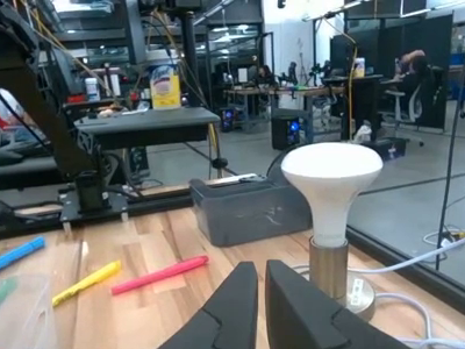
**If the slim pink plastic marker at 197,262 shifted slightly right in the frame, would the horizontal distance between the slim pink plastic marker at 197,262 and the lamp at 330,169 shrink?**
yes

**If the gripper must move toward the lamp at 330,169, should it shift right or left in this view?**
right

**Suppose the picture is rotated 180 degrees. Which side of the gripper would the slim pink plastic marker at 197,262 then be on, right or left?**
right

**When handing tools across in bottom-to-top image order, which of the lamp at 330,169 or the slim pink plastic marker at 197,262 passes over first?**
the slim pink plastic marker

